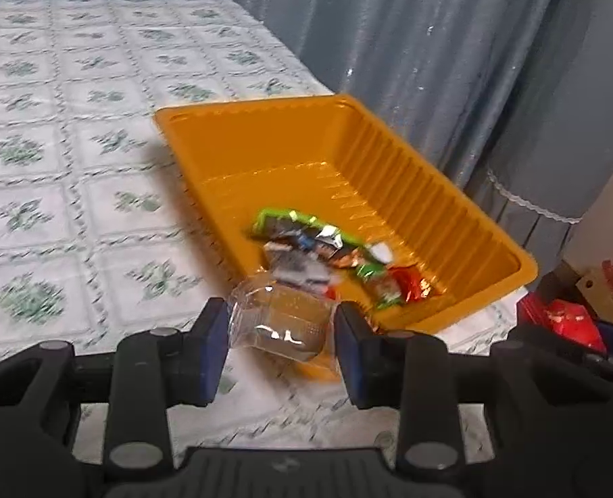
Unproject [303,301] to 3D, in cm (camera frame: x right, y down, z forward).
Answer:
(-0.1, 1.6, 15.6)

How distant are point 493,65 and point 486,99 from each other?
104 mm

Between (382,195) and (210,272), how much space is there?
0.183 m

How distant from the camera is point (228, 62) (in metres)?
0.623

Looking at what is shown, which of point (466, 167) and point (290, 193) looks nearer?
point (290, 193)

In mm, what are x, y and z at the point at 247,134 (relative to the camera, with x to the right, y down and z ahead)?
(-53, -103, 447)

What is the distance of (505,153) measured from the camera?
135.6cm

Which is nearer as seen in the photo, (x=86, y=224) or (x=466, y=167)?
(x=86, y=224)

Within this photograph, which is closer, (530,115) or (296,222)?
(296,222)

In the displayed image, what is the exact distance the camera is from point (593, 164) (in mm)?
1220

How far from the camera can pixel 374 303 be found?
0.383 m

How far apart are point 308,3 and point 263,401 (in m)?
0.944

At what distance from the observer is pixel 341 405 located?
0.315 meters

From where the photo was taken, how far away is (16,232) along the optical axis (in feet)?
1.116

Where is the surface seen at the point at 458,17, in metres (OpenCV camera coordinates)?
(0.414, -0.606, 1.201)

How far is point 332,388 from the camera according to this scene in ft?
1.059

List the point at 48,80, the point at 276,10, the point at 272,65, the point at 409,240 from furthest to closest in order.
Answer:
the point at 276,10
the point at 272,65
the point at 48,80
the point at 409,240

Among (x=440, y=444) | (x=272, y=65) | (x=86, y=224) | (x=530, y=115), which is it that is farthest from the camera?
(x=530, y=115)

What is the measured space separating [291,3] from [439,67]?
510 mm

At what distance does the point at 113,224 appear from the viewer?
14.80 inches

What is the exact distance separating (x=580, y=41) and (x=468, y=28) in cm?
31.4

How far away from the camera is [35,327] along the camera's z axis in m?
0.292

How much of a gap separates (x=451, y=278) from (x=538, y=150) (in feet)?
3.311
